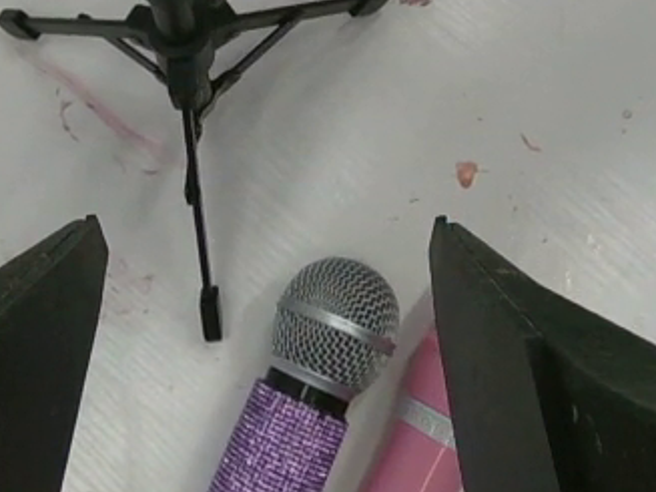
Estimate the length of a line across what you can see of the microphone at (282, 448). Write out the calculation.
Physical size ~ 3.9 cm
Opposite edges: (235, 430), (330, 468)
Size in pixels = sqrt((330 - 235)**2 + (468 - 430)**2) = 102 px
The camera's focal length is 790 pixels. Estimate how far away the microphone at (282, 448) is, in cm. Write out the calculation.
Distance = focal length * physical size / size in pixels = 790 * 3.9 / 102 = 30.2 cm
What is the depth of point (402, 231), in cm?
35.9
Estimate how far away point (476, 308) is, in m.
0.11
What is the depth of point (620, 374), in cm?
7.7
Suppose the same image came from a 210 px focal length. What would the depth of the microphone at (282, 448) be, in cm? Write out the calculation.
Distance = focal length * physical size / size in pixels = 210 * 3.9 / 102 = 8.0 cm
